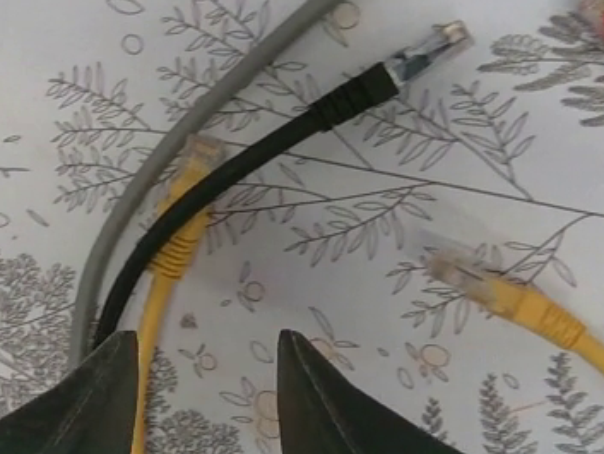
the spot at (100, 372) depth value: 0.109 metres.
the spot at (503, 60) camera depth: 0.186 metres.
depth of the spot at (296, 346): 0.130 metres.
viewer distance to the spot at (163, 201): 0.200 metres.
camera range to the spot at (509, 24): 0.184 metres.
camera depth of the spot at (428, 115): 0.190 metres.
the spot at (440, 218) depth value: 0.194 metres.
